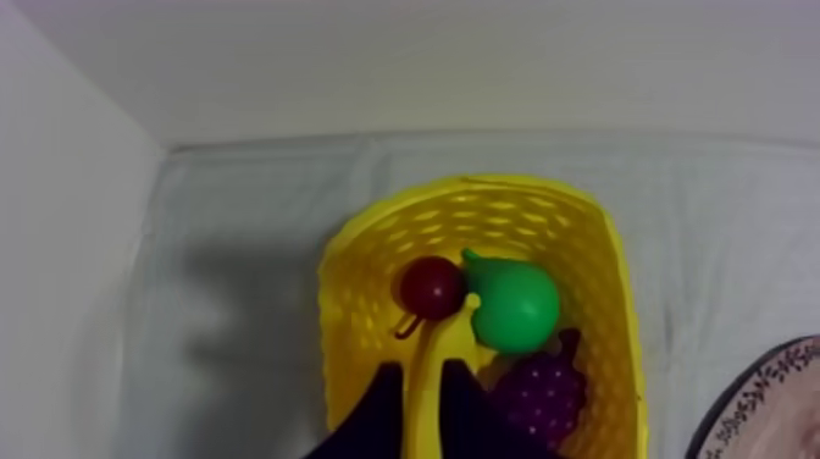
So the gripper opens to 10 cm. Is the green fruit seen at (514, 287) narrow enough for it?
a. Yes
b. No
a. Yes
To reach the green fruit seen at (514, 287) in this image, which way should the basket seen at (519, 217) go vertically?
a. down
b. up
a. down
